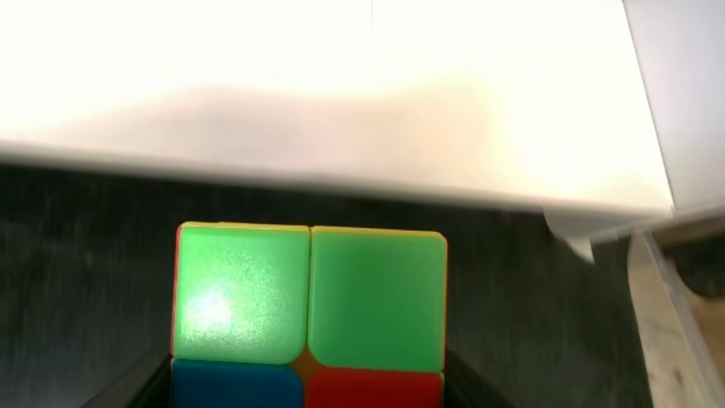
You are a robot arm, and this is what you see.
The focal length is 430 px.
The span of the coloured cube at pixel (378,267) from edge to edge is 3 cm.
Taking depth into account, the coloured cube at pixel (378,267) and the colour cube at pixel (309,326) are 2 cm apart.
